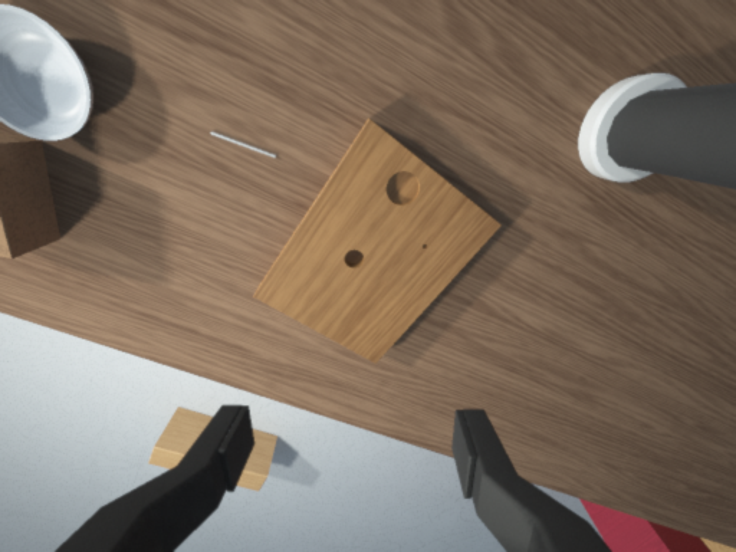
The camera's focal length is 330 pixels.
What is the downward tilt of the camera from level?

Approx. 64°

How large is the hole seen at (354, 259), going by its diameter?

Approx. 2.0 cm

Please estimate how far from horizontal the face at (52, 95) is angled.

Approx. 0°

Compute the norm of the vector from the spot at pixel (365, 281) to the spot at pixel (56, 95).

Approx. 31.1 cm

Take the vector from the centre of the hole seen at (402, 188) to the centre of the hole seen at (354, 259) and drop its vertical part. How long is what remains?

Approx. 8.4 cm

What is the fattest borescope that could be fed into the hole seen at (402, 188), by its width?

Approx. 3.1 cm

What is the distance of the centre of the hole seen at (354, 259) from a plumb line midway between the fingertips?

Approx. 2.6 cm

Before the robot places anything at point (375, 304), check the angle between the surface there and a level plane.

Approx. 0°

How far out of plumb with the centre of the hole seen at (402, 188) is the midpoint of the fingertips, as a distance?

Approx. 6.5 cm

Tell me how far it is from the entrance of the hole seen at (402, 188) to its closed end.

Approx. 0.6 cm

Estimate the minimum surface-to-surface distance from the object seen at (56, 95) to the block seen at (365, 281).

Approx. 18.7 cm

